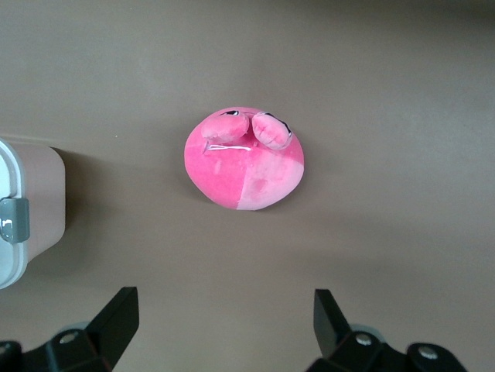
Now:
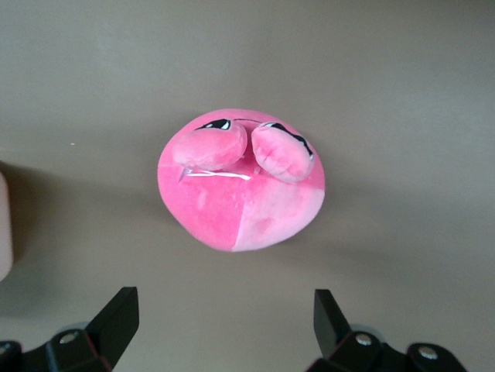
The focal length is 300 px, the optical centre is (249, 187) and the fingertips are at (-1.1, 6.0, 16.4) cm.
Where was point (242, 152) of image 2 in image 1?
[246, 129]
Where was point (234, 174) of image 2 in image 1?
[240, 147]
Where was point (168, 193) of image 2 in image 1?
[193, 165]
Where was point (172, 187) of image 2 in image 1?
[196, 160]
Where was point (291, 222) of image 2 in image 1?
[279, 185]
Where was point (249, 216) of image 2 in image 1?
[250, 175]
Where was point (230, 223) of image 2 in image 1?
[237, 181]
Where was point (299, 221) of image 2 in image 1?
[285, 185]
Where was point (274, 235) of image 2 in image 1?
[267, 195]
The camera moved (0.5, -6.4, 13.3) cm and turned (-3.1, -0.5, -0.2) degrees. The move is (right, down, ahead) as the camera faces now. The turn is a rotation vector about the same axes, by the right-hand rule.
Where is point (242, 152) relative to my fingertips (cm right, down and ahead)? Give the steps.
Match in image 1: (246, 129)
Lens distortion: small
Without the rotation = (246, 129) rotated by (3.1, 0.5, 0.2) degrees = (249, 112)
Shift in y = 112 - 152 = -40 px
Pixels from centre = 112 - 187 = -75 px
Depth = (focal length · move down - pixels from centre · move ahead) / shift = (300 · (-6.4) - (-75) · 13.3) / (-40) = (-1920 - (-997.5)) / (-40) = -922.5 / (-40) = 23.1 cm
Right of the camera = (x - centre x) · depth / focal length = (242 - 249) · 23.1 / 300 = -0.5 cm
Down from the camera = (y - centre y) · depth / focal length = (152 - 187) · 23.1 / 300 = -2.7 cm
From the fingertips = (right, down, depth) - fingertips = (-0.5, -2.7, 23.1) - (-1.1, 6.0, 16.4) = (0.6, -8.7, 6.7) cm
Is that point where the fingertips would close? no
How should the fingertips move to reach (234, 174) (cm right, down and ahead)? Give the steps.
Match in image 1: (240, 147)
Lens distortion: small
Without the rotation = (240, 147) rotated by (3.1, 0.5, 0.2) degrees = (243, 130)
Shift in y = 130 - 174 = -44 px
Pixels from centre = 130 - 187 = -57 px
Depth = (focal length · move down - pixels from centre · move ahead) / shift = (300 · (-6.4) - (-57) · 13.3) / (-44) = (-1920 - (-758.1)) / (-44) = -1161.9 / (-44) = 26.4 cm
Right of the camera = (x - centre x) · depth / focal length = (234 - 249) · 26.4 / 300 = -1.3 cm
Down from the camera = (y - centre y) · depth / focal length = (174 - 187) · 26.4 / 300 = -1.1 cm
From the fingertips = (right, down, depth) - fingertips = (-1.3, -1.1, 26.4) - (-1.1, 6.0, 16.4) = (-0.2, -7.1, 10.0) cm
Is that point where the fingertips would close? no
